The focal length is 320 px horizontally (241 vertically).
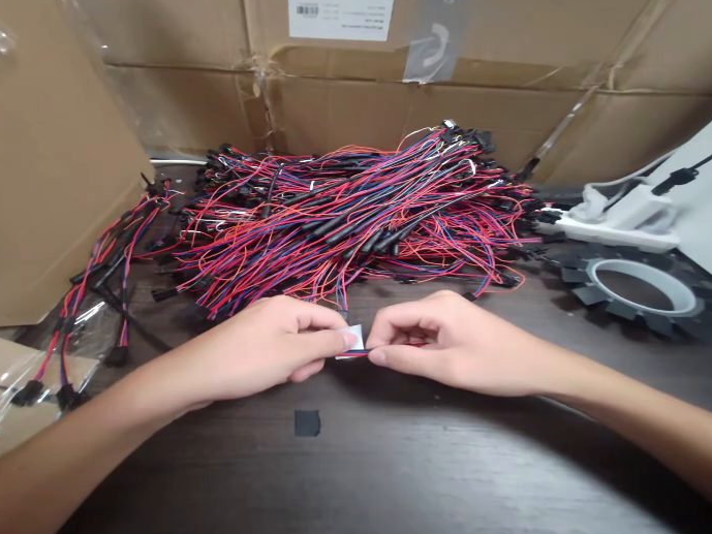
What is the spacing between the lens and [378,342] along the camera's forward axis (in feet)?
0.744

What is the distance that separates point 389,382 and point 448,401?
1.72 inches

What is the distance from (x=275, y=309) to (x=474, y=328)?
117 mm

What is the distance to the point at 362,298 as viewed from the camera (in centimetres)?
31.8

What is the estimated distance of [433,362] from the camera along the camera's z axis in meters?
0.198

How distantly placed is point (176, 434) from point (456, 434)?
0.621ft

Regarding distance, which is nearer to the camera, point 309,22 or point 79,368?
point 79,368

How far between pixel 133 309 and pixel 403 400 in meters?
0.253

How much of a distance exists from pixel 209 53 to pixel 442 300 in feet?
1.391

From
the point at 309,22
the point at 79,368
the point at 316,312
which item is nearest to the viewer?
the point at 316,312

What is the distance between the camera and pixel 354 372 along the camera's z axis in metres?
0.260

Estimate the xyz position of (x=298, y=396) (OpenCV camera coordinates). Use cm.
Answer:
(-4.3, 12.5, 24.2)

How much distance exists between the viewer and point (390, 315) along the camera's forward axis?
0.219 metres

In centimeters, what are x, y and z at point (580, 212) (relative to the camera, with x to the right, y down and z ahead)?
(25.8, -8.5, 40.7)

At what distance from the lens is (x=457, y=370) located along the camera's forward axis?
0.190 meters

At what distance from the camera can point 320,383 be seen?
0.251 m

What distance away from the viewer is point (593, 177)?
0.476m

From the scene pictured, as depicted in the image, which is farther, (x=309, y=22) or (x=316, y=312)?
(x=309, y=22)

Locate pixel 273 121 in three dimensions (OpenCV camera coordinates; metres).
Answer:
(-0.111, -0.258, 0.407)

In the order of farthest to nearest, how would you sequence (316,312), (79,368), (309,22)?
(309,22), (79,368), (316,312)

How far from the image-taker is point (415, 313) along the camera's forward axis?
0.212m

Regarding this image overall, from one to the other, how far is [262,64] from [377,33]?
0.423 ft
